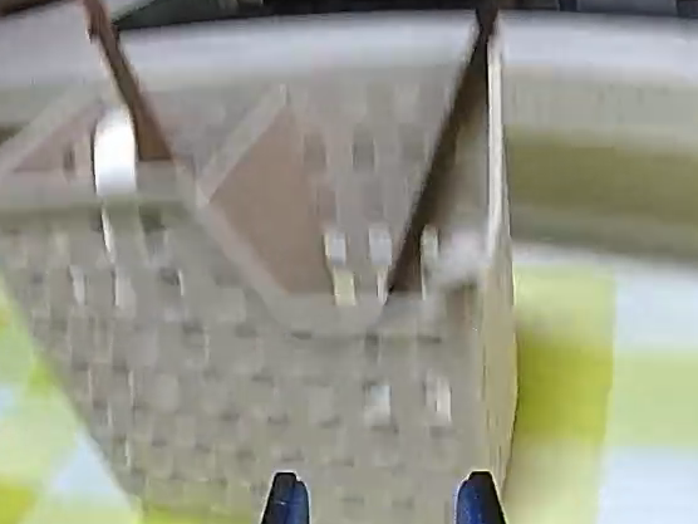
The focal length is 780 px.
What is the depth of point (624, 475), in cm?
26.9
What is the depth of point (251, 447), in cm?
24.0
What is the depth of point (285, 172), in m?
0.245
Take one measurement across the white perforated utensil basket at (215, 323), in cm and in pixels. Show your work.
Physical size ~ 15.0 cm
Opposite edges: (223, 81), (249, 515)
Size in the image = sqrt((249 - 223)**2 + (515 - 81)**2) = 435 px
